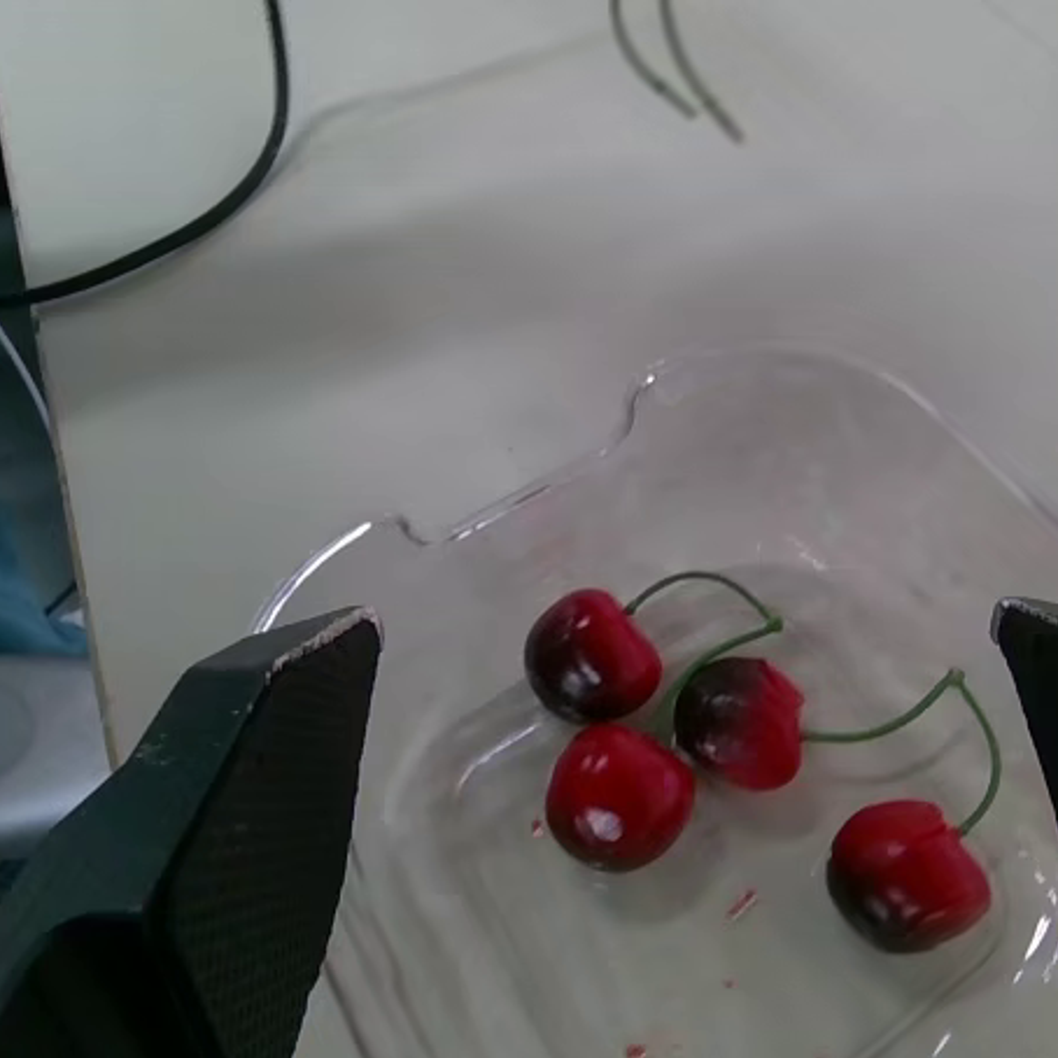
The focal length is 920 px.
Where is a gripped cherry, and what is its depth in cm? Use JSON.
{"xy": [590, 662], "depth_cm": 21.7}
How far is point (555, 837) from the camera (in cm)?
20.7
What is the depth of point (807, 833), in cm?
21.3
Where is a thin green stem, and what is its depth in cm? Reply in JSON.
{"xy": [879, 732], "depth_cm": 22.1}
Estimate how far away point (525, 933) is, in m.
0.21
